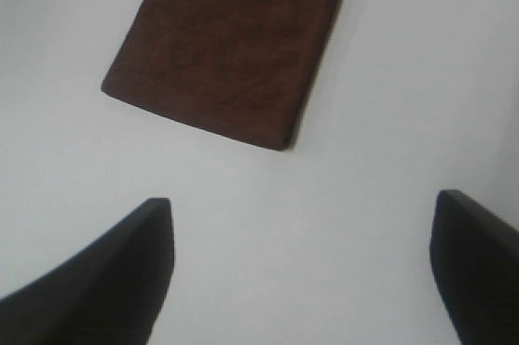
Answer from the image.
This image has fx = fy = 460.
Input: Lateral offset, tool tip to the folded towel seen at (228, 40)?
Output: Left 0.048 metres
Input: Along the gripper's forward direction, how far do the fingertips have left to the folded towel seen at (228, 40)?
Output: 0.249 metres
